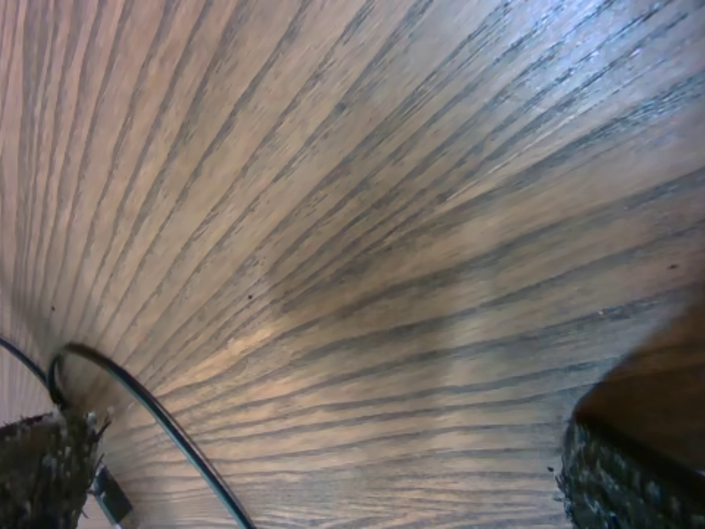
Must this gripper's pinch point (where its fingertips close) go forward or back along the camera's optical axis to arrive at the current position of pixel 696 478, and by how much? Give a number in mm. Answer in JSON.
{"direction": "back", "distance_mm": 25}

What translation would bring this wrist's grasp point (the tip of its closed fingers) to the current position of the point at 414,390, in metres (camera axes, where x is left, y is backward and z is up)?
(-0.018, -0.023, 0.003)

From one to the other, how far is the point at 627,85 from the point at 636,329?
0.133ft

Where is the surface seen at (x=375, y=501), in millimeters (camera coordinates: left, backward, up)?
(-7, -149, -74)

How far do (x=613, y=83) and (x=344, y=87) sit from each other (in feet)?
0.155

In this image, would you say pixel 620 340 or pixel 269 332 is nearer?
pixel 620 340

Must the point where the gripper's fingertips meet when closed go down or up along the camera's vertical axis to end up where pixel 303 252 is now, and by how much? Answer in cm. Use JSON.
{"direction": "up", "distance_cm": 3.8}

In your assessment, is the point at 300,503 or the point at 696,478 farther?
the point at 300,503

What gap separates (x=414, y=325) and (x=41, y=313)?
23.1cm

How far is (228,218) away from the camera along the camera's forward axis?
13.0 cm

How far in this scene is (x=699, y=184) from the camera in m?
0.069

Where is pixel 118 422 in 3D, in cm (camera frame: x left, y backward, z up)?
(12.7, -25.4, -8.6)

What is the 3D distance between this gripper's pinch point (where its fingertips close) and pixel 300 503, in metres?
0.100

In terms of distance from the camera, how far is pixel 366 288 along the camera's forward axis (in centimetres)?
11.3

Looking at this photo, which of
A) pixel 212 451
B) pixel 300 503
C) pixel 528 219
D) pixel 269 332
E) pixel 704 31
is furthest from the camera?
pixel 212 451

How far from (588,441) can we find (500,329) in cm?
2.5

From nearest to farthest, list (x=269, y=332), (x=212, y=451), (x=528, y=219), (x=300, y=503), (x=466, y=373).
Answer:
(x=528, y=219), (x=466, y=373), (x=269, y=332), (x=300, y=503), (x=212, y=451)

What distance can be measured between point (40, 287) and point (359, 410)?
0.626 feet

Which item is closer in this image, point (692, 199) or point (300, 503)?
point (692, 199)

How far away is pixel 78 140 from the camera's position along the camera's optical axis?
0.157 meters

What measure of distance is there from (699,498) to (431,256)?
57 mm

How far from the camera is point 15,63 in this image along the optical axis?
159mm

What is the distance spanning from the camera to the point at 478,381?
106 mm

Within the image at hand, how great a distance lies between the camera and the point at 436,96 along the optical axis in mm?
85

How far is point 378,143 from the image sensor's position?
9.5cm

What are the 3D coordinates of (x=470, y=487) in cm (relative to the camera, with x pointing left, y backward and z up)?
(-3.0, -12.2, -5.7)

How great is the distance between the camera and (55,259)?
210 mm
